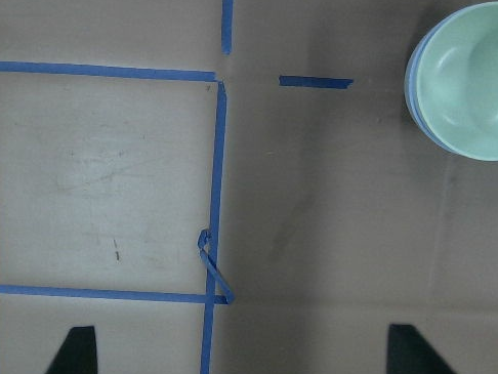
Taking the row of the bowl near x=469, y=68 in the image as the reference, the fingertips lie below it.
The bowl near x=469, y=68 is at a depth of 18.1 inches.
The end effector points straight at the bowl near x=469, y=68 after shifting 9.5 inches to the right and 4.5 inches up.
